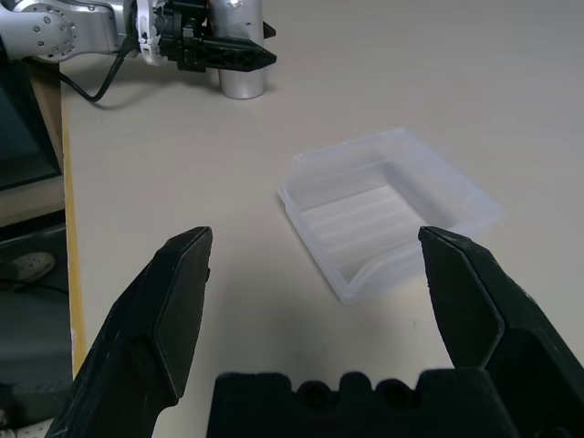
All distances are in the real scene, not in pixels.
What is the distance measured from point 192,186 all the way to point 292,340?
0.139 meters

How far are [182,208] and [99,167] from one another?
8.8 centimetres

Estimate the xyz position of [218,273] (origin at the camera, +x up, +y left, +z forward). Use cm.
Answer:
(-3.3, 4.1, 21.9)

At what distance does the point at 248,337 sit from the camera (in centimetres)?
19.2

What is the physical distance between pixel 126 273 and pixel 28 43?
0.238m

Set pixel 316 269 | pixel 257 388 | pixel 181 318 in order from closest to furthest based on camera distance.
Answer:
pixel 257 388
pixel 181 318
pixel 316 269

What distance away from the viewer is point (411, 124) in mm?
323

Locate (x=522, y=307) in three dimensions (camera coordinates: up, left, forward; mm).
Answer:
(-19, -52, 78)

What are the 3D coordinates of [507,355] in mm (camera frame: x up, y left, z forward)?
(-29, -47, 76)

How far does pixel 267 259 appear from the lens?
0.225m

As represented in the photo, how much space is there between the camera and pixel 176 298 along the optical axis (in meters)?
0.085

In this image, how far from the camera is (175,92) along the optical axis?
37.2 cm

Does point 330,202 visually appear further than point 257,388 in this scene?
Yes

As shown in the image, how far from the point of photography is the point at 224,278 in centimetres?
21.6

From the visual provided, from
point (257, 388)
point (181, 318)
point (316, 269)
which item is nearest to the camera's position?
point (257, 388)

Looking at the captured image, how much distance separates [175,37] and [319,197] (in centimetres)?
18.9

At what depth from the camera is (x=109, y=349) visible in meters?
0.068

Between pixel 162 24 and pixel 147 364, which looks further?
pixel 162 24

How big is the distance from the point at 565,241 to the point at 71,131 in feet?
1.287

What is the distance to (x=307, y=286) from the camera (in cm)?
21.2

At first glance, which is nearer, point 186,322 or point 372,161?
point 186,322

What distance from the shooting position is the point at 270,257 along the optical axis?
22.6cm

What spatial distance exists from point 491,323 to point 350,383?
3.9cm
